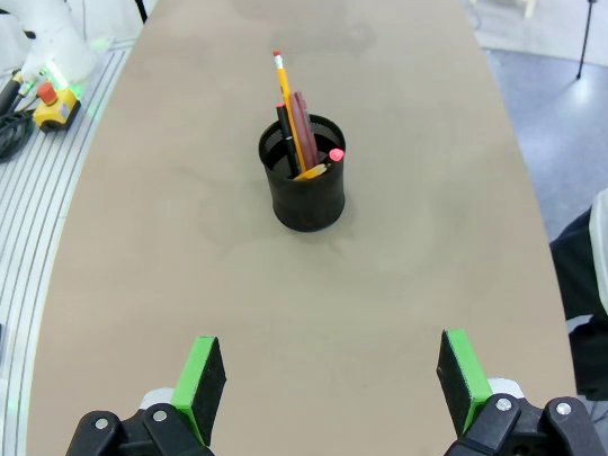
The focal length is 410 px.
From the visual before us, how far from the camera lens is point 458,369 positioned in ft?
0.34

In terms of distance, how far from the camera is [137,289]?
0.43 m

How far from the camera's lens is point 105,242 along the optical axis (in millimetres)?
461

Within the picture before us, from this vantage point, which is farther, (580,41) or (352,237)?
(580,41)

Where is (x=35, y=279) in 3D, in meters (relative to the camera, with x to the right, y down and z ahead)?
(-0.460, 0.087, 0.592)

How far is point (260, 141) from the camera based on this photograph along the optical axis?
1.255 feet

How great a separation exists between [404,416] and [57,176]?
72.6 centimetres

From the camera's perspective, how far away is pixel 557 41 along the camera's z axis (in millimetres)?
2028

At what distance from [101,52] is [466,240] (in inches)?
36.85

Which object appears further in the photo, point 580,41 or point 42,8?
point 580,41

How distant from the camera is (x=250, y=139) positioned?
1.701ft

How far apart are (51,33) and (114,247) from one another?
23.42 inches

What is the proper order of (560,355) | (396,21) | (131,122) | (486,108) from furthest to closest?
(396,21) → (131,122) → (486,108) → (560,355)

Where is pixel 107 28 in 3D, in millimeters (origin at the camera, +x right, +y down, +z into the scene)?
(-974, -972, 1685)

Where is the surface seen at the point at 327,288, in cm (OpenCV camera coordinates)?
(2.3, 6.2, 41.5)

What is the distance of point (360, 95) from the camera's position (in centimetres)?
54.4

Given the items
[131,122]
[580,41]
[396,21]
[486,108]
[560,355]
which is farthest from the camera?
[580,41]

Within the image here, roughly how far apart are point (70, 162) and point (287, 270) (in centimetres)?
55.2

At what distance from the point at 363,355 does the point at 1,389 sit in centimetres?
58.4

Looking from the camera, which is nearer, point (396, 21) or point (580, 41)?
point (396, 21)

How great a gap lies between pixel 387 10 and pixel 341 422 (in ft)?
2.13

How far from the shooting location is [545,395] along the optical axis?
337mm

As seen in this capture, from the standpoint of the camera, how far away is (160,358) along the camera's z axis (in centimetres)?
39.0
